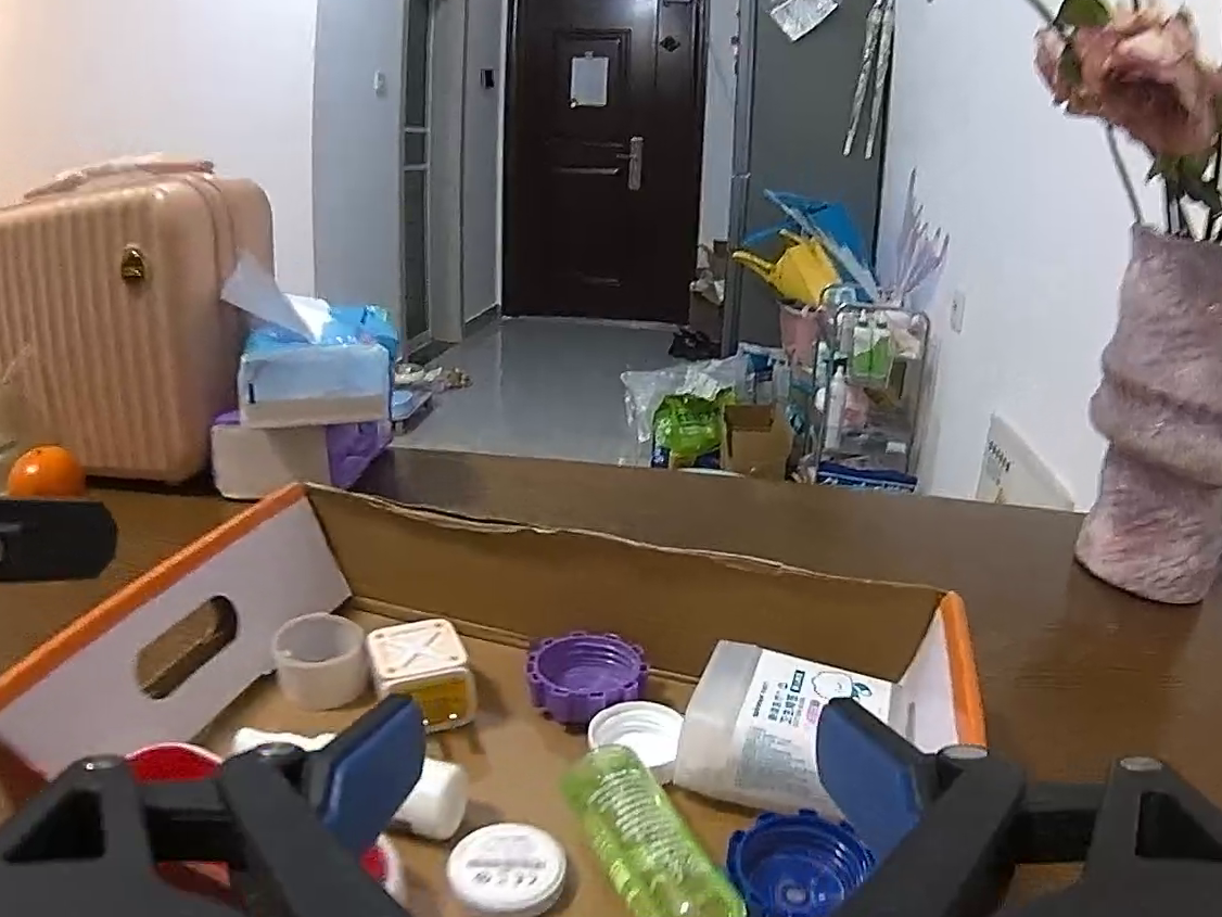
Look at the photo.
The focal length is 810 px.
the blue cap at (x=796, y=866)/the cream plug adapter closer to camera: blue cap
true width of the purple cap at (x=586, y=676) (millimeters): 53
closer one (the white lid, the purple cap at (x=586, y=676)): white lid
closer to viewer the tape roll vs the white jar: white jar
